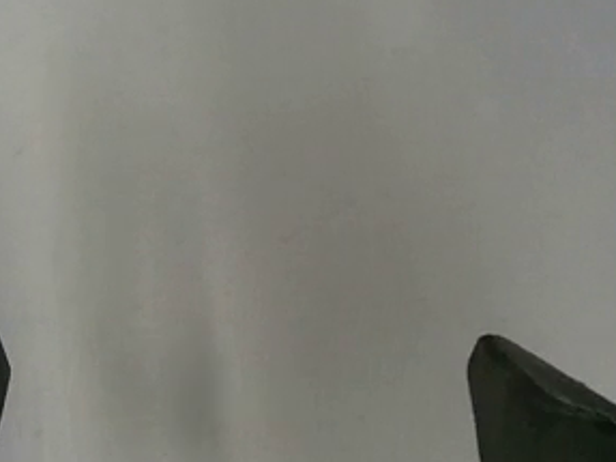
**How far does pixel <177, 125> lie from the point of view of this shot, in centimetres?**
Roughly 31.4 centimetres.

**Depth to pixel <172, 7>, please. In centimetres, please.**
Roughly 32.2 centimetres.

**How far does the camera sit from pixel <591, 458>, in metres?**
Roughly 0.095 metres.

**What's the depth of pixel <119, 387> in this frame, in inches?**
Roughly 11.5 inches.

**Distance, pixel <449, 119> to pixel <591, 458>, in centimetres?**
Roughly 26.3 centimetres.

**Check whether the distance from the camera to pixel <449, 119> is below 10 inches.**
No.

